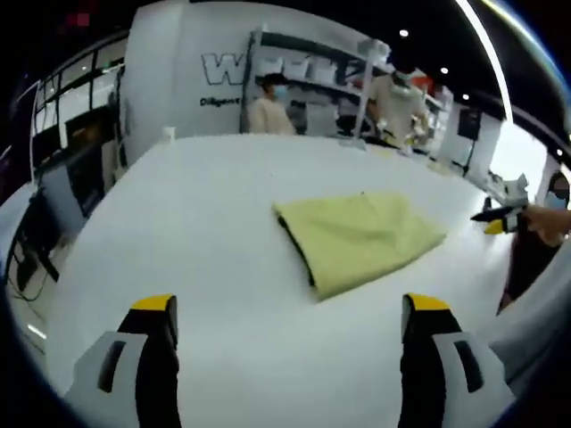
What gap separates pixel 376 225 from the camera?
0.360m

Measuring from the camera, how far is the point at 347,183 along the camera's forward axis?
536mm

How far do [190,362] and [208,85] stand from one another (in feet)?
9.010

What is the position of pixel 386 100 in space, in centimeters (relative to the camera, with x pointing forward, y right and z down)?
(123.3, 81.2, -95.5)

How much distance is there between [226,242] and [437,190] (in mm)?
878

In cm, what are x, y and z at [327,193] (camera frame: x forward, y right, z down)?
(46.2, 9.4, -5.2)

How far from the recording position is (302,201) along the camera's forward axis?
39.8 centimetres

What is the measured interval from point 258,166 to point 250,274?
0.392 metres

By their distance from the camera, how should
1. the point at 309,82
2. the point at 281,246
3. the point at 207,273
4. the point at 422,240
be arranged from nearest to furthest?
the point at 207,273 → the point at 281,246 → the point at 422,240 → the point at 309,82

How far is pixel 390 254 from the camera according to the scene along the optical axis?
0.294m

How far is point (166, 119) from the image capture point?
1775 millimetres

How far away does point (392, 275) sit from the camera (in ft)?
0.842

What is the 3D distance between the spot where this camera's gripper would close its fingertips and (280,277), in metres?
0.120

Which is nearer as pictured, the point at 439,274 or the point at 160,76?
the point at 439,274

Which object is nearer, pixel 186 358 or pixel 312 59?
pixel 186 358

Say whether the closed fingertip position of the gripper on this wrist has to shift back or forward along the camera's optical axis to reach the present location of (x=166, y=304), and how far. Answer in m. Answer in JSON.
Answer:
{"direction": "back", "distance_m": 0.047}

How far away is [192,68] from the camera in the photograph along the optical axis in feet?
5.449

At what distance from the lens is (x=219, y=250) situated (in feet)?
0.870

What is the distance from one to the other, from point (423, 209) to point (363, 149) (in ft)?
2.188

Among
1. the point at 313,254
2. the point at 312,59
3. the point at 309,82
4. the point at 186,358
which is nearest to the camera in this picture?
the point at 186,358

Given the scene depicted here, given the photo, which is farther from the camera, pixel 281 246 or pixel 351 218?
pixel 351 218

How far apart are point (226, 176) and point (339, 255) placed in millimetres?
351

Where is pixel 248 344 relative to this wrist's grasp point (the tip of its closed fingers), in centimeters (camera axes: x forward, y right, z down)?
(3.4, -4.0, 8.4)

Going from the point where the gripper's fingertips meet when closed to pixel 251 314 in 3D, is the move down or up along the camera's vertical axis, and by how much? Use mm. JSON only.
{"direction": "down", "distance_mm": 63}

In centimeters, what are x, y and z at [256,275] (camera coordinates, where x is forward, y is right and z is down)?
(23.7, -4.4, 8.1)

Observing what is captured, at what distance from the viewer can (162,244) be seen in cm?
25.1

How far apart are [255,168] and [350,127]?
235.5 cm
